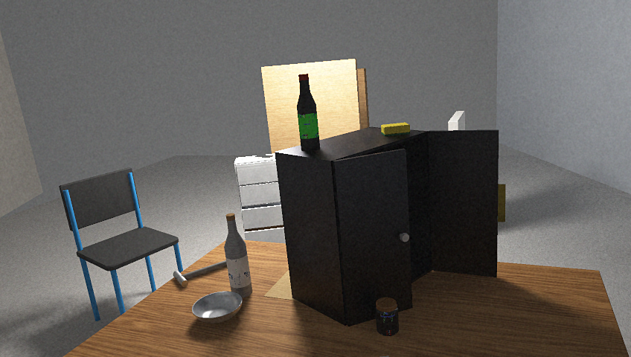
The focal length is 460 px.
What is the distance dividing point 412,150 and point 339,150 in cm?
34.7

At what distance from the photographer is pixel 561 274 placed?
1.568 meters

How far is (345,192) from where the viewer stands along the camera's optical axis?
4.184 feet

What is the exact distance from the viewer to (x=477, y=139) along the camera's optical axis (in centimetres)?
147.5

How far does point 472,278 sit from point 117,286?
1.799m

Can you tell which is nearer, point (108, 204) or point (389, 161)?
point (389, 161)

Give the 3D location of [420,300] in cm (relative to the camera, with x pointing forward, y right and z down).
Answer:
(148.8, 34.4, 39.9)

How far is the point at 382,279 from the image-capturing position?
1.382 meters

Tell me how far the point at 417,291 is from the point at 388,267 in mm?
239

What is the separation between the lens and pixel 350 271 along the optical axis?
1.339 m

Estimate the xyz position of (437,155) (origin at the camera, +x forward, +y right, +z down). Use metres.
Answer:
(1.543, 0.414, -0.077)

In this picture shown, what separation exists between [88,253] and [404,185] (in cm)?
199.7

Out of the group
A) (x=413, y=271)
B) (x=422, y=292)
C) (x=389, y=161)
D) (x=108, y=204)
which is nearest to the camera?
(x=389, y=161)

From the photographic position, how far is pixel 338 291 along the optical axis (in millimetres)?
1372

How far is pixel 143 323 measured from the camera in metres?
1.512

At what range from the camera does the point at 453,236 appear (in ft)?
5.253

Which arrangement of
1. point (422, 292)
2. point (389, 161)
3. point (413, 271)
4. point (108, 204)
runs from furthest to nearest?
point (108, 204) > point (413, 271) > point (422, 292) > point (389, 161)

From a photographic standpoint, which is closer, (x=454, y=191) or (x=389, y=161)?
(x=389, y=161)

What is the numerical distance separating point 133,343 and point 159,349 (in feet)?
0.350

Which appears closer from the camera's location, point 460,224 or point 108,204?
point 460,224

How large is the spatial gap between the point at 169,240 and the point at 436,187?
5.500 ft

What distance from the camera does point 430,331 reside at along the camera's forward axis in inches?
52.26

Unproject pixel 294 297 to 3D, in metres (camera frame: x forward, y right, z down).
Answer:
(1.570, -0.073, 0.411)
